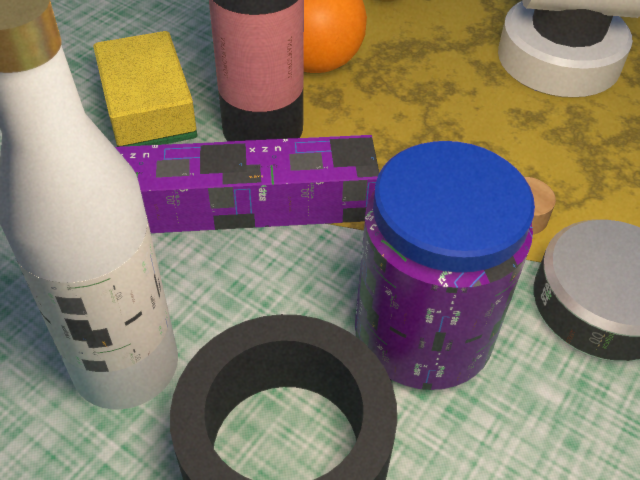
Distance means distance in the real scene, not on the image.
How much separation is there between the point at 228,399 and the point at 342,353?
2.70 inches

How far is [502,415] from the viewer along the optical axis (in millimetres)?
415

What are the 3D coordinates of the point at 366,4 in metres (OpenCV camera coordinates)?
(0.041, -0.208, 0.669)

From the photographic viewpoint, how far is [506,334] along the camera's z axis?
17.67 inches

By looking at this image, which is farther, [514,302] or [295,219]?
[295,219]

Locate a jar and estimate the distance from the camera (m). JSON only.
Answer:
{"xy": [441, 261], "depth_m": 0.338}

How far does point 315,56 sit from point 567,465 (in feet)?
1.093

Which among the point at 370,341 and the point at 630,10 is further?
the point at 630,10

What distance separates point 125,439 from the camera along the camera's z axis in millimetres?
401

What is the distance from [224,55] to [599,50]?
28.7cm

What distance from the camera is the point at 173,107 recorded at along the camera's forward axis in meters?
0.525

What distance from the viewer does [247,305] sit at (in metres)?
0.459

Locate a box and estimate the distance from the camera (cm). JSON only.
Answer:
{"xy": [254, 182], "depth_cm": 46.8}

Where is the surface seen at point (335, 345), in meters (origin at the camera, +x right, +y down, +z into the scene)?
(0.008, 0.054, 0.385)

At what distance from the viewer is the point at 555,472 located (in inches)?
15.52

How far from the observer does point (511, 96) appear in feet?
1.937

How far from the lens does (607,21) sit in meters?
0.566

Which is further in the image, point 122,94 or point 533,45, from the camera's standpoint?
point 533,45

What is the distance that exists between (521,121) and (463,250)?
27.1cm
